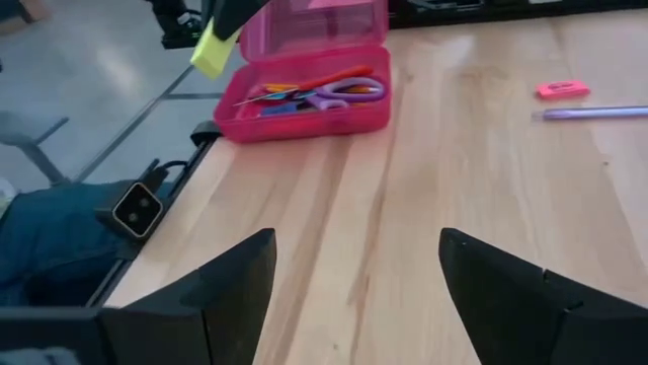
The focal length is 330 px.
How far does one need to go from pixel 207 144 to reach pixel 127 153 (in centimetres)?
185.2

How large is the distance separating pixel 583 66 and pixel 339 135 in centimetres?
30.0

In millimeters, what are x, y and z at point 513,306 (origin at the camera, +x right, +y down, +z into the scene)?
(41, 27, 70)

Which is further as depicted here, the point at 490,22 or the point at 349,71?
the point at 490,22

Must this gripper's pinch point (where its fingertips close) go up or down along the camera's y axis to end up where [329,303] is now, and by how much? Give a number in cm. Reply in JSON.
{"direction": "down", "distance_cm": 7.4}

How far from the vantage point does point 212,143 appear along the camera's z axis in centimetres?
43.0

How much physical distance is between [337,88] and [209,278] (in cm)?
36.7

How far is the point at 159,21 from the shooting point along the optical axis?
0.645 m

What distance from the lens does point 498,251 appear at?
0.085m

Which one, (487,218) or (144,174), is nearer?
(487,218)

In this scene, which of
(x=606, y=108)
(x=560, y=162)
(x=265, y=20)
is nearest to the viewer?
(x=560, y=162)

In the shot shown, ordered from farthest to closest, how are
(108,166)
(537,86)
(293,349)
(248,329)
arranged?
(108,166) → (537,86) → (293,349) → (248,329)

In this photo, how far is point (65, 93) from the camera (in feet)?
9.065

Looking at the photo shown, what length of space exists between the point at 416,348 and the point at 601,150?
25.2 centimetres

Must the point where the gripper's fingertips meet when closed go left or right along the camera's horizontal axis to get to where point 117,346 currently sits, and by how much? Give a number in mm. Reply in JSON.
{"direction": "left", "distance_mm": 34}

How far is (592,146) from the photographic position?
0.303 metres

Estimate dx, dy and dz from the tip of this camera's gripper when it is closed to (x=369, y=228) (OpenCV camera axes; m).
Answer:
(0.029, 0.021, 0.183)

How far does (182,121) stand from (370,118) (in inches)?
79.32

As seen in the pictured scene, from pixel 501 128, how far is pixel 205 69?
29.5 centimetres

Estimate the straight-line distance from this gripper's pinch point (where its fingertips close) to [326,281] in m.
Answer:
0.169

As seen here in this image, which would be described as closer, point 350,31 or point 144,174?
point 144,174

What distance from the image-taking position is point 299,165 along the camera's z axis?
0.366 metres

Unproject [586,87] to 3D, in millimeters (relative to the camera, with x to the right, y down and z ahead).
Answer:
(282, -104, 348)

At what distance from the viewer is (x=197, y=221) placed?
34.0 centimetres

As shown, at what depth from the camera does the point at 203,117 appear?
207.7cm

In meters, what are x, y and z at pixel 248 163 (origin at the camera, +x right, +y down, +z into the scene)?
(-0.090, -0.024, 0.387)

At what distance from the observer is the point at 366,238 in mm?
286
